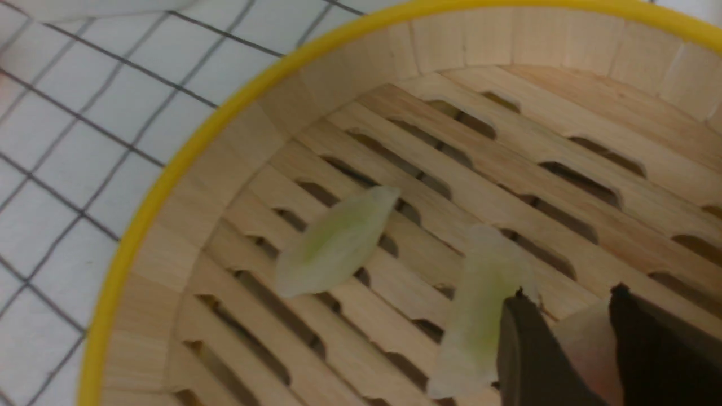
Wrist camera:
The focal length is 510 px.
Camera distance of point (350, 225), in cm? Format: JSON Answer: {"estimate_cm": 17.2}
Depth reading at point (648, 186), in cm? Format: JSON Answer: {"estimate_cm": 16.5}
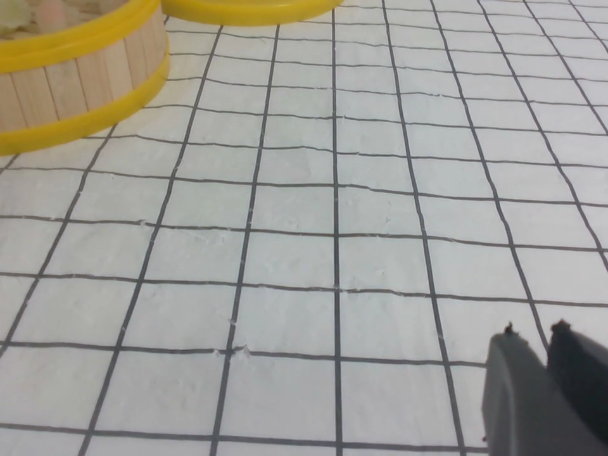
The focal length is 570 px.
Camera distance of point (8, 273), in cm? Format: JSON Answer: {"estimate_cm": 27.8}
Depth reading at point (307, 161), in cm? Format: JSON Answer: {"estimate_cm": 35.5}
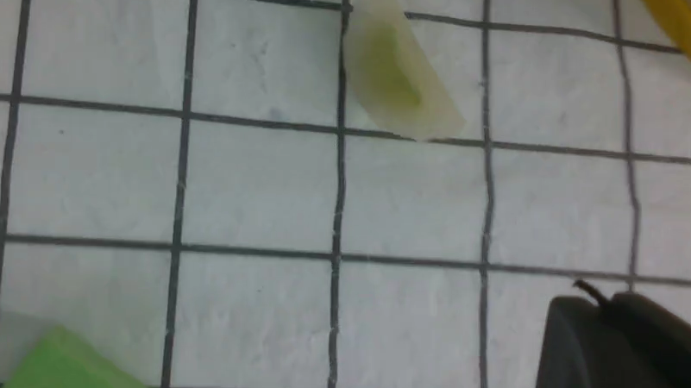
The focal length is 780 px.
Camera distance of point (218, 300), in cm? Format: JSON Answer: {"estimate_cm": 22.9}
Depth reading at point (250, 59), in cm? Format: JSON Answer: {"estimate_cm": 24.2}
